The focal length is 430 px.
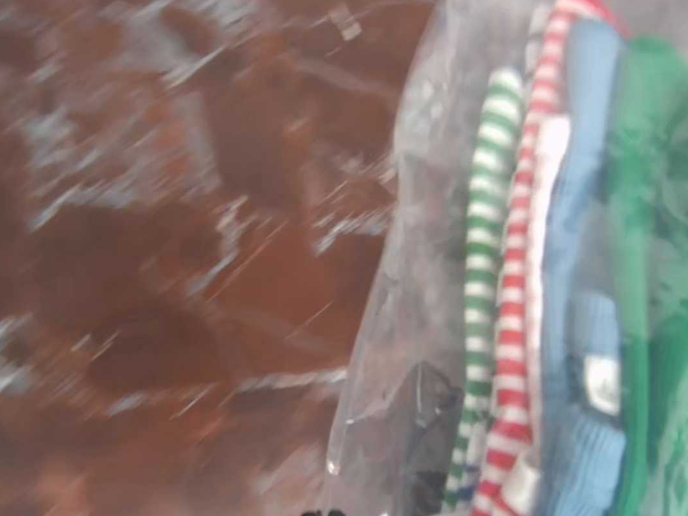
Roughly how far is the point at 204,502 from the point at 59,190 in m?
0.103

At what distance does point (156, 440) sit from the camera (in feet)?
0.432

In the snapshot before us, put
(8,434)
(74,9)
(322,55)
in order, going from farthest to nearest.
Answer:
(322,55), (74,9), (8,434)

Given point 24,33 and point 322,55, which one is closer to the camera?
point 24,33

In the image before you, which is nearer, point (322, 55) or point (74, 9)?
point (74, 9)

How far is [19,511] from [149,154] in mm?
107

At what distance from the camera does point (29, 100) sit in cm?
13.1

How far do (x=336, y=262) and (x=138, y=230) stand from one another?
0.068m

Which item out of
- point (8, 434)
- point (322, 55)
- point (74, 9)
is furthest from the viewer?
point (322, 55)

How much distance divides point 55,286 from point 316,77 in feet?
0.367

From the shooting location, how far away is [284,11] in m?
0.166

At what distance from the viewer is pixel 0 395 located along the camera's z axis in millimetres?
118

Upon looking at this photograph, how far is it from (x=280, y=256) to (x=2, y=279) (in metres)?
0.084

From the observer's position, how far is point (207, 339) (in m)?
0.141

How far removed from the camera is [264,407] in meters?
0.145

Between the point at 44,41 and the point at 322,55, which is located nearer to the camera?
the point at 44,41

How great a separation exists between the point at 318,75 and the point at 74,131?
8.6cm

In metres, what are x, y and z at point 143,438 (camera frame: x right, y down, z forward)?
(-0.063, 0.054, 0.130)

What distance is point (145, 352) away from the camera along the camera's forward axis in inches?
5.27

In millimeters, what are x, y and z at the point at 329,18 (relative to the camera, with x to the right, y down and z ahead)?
(-6, -85, 172)

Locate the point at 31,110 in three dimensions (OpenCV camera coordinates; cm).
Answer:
(-9.5, -4.2, 13.1)

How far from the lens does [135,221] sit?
0.451 ft

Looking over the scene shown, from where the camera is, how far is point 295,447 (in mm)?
147
